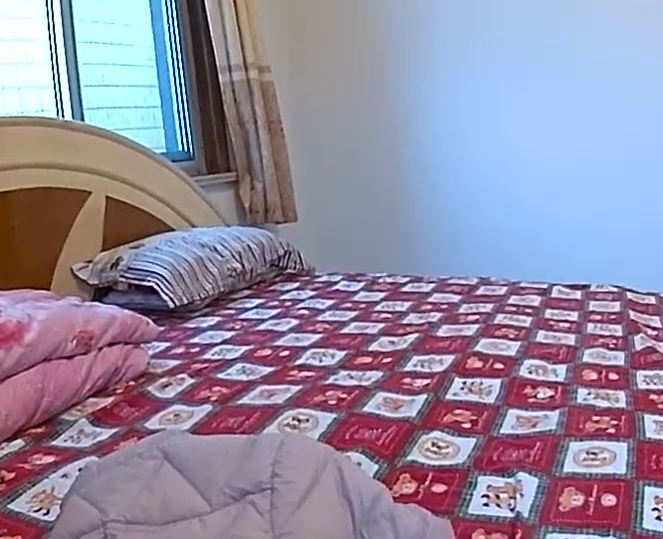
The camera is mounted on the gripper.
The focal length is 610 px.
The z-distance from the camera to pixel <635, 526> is 0.492m.
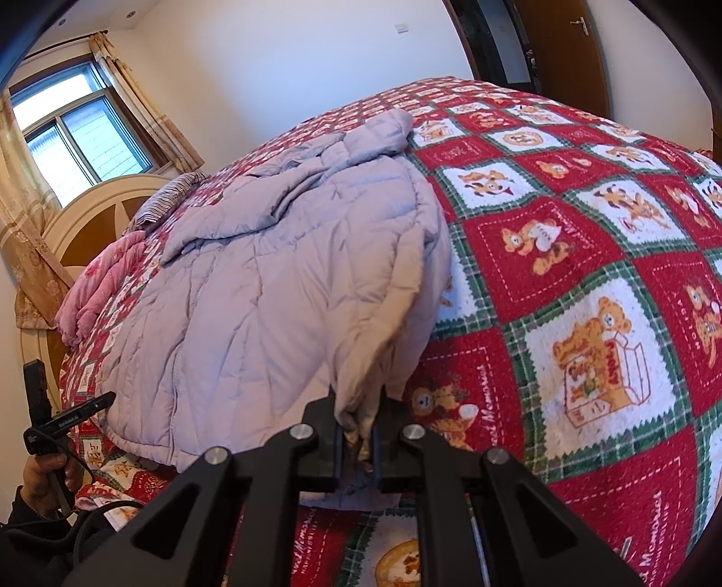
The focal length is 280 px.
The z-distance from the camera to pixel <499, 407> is 0.117m.
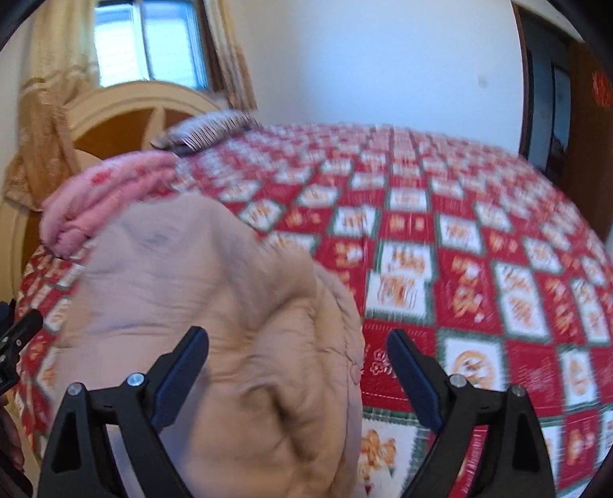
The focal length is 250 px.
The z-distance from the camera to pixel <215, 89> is 1.450m.
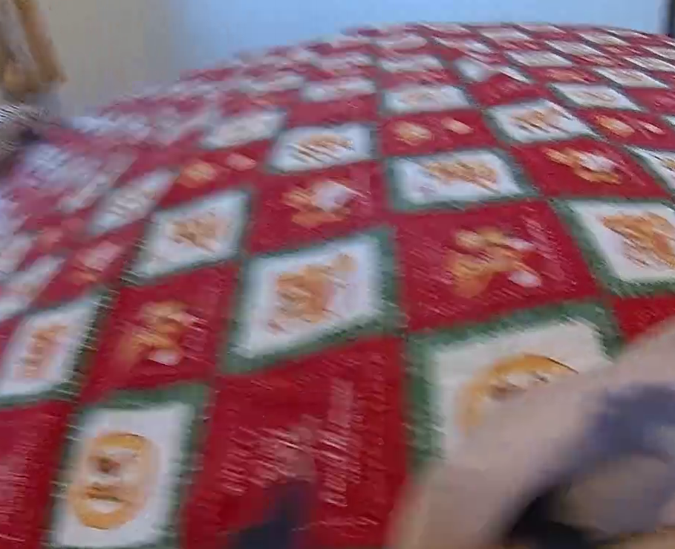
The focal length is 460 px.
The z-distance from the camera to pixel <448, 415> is 0.160m.
